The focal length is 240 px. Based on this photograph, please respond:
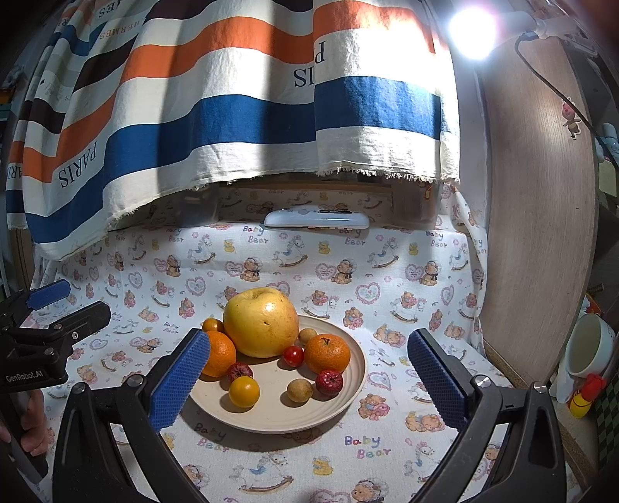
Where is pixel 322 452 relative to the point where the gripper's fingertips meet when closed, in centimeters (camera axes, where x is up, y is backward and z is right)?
(-11.8, -1.7, 0.9)

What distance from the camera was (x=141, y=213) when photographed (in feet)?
1.272

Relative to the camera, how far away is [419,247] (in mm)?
322

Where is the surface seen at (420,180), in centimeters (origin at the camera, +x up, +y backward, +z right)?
(9.4, -24.4, 12.9)

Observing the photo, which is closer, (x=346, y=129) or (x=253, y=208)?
(x=346, y=129)

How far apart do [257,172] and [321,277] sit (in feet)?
0.557

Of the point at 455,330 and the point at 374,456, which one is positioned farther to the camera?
the point at 455,330

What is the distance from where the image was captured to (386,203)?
1.371 ft

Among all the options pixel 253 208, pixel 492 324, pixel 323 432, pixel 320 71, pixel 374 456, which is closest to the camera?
pixel 374 456

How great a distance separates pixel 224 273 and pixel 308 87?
1.036ft

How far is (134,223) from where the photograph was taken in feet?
1.201

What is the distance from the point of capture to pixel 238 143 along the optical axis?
0.252 metres

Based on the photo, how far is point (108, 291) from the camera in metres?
0.340

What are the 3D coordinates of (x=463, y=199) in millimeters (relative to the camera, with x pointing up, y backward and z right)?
(99, -318, 249)

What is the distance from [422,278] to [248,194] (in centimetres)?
33.8

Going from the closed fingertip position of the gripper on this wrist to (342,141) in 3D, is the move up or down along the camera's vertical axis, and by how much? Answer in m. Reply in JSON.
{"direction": "up", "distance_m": 0.169}

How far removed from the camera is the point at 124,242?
0.321m

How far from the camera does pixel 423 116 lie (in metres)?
0.217

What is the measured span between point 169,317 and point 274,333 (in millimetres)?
217

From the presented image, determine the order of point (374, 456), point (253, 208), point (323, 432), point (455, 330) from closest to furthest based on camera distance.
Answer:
point (374, 456)
point (323, 432)
point (455, 330)
point (253, 208)

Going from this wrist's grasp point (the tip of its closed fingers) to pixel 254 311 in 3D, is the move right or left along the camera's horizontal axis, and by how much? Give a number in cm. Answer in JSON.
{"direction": "left", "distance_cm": 5.9}

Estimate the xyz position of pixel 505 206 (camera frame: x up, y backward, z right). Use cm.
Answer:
(7.9, -25.4, 28.8)

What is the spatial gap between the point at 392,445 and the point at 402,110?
0.335 m

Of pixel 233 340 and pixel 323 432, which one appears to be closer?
pixel 323 432

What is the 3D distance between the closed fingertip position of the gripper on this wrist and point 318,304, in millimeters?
218

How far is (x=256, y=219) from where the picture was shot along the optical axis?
0.390 meters

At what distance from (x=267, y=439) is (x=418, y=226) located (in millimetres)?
332
